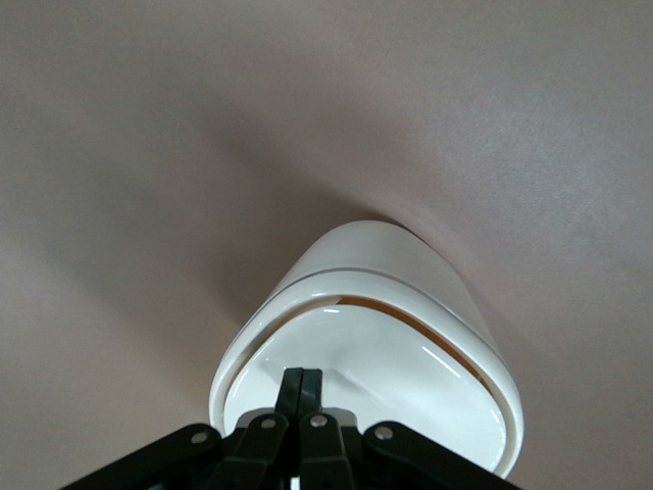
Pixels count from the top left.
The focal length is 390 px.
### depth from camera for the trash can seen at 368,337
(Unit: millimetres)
153

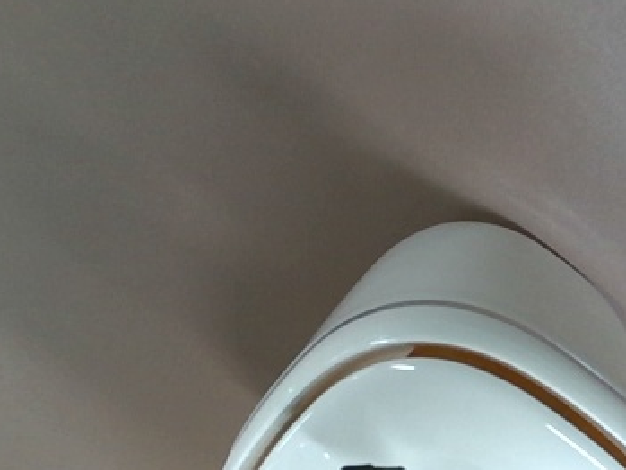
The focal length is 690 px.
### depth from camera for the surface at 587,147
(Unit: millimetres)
272

